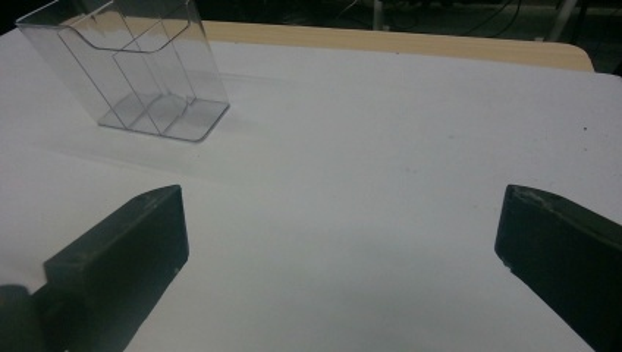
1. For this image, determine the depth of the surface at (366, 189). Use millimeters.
229
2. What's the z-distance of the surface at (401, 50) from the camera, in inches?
15.4
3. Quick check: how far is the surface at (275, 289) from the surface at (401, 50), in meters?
0.328
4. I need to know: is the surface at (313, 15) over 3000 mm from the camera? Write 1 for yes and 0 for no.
0
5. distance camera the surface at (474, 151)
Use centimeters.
24.2
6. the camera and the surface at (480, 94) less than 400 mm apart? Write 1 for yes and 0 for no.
1
